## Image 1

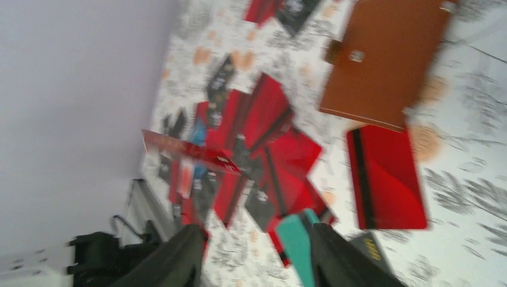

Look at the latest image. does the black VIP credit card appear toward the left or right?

right

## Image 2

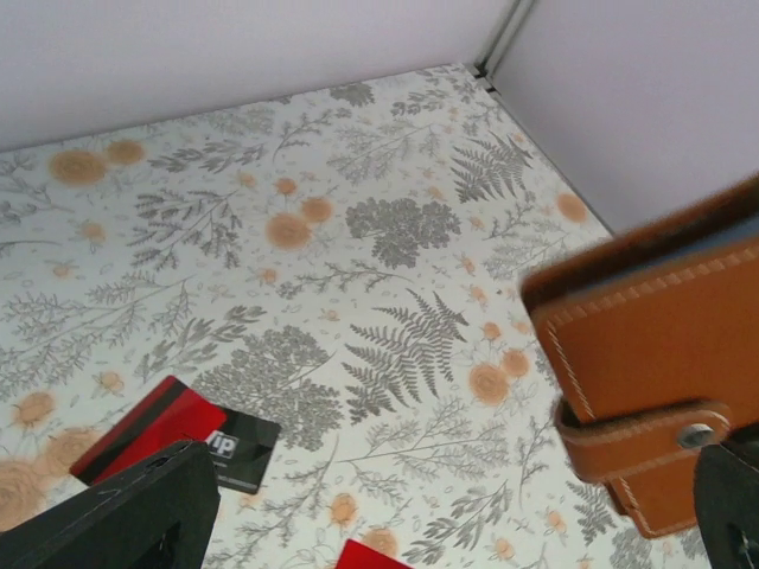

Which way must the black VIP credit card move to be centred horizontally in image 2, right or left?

right

